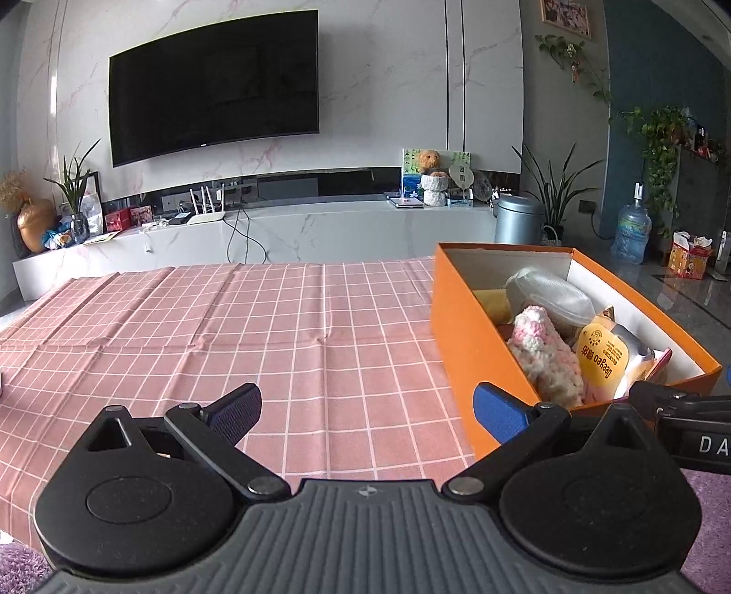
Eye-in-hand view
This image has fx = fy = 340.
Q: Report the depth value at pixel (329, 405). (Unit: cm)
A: 32.5
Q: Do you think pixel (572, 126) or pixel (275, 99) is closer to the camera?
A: pixel (275, 99)
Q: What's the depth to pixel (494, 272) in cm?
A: 42.3
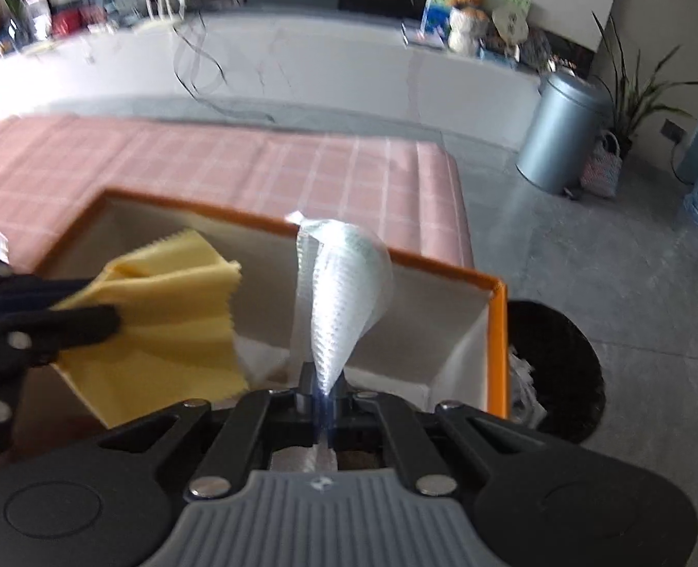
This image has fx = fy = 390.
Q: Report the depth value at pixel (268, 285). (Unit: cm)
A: 19.7
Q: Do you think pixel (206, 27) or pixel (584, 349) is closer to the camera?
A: pixel (584, 349)
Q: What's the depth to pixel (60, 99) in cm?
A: 126.5
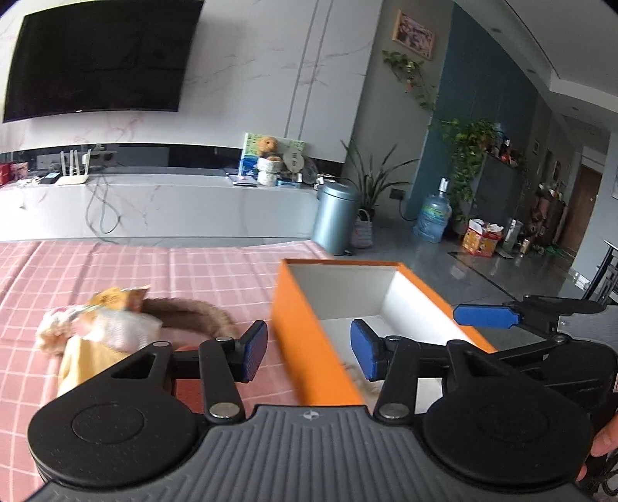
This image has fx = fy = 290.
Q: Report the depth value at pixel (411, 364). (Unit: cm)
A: 8.1
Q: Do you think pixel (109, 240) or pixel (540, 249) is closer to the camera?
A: pixel (109, 240)
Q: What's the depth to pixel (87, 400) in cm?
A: 4.9
